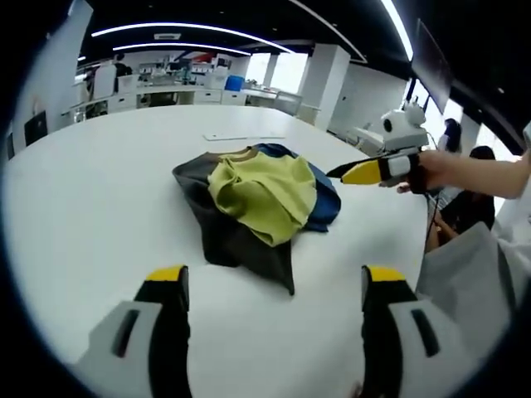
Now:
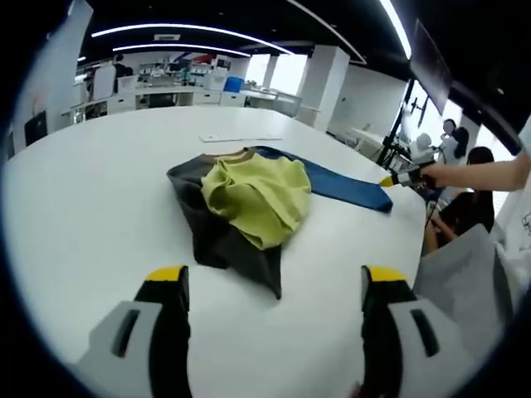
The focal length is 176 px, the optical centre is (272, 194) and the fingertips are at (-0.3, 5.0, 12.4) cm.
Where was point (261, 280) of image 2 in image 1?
[274, 277]
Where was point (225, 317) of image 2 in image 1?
[237, 315]
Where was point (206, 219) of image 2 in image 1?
[215, 217]
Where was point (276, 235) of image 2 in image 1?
[286, 232]
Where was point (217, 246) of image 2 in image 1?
[227, 244]
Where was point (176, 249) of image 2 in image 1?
[184, 248]
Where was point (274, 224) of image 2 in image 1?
[283, 220]
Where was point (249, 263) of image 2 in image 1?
[260, 260]
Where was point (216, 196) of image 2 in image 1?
[223, 194]
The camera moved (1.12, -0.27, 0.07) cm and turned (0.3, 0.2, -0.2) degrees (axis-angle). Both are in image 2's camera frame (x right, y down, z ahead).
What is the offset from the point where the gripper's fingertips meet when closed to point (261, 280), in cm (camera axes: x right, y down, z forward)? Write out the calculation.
Same point in image 1: (274, 277)
Lens distortion: too large to triangulate
Estimated depth: about 18.1 cm
Right of the camera: about -1.2 cm
Down from the camera: about 9.8 cm
From the fingertips = (right, down, depth) - fingertips = (-1.2, 9.8, 18.1) - (-0.3, 5.0, 12.4) = (-0.9, 4.8, 5.7) cm
Would closing now pinch that exact spot? no
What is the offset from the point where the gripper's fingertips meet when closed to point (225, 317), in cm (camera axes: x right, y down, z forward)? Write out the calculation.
Same point in image 1: (237, 315)
Lens distortion: too large to triangulate
Estimated depth: about 13.5 cm
Right of the camera: about -4.6 cm
Down from the camera: about 12.0 cm
From the fingertips = (right, down, depth) - fingertips = (-4.6, 12.0, 13.5) - (-0.3, 5.0, 12.4) = (-4.3, 7.0, 1.1) cm
Would closing now pinch that exact spot? no
